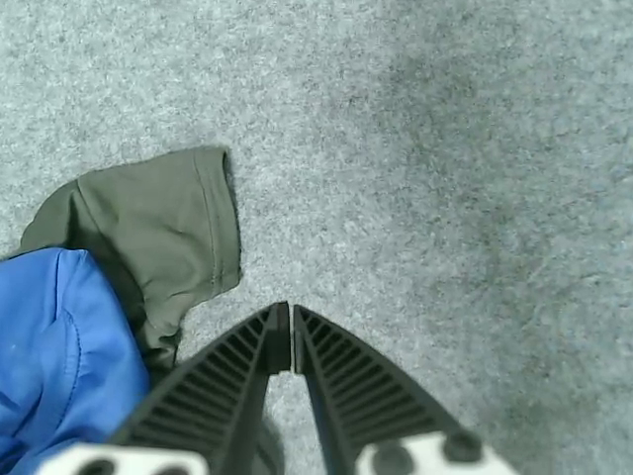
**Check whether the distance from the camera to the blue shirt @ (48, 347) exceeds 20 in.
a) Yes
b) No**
b

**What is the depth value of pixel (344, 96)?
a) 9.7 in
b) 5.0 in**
a

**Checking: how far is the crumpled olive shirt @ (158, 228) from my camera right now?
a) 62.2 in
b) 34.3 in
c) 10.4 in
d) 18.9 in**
c

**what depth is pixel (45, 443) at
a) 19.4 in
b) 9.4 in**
b

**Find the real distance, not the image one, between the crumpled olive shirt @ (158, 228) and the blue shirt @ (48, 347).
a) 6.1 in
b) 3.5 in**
b

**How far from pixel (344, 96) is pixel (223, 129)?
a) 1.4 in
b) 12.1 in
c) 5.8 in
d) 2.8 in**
d

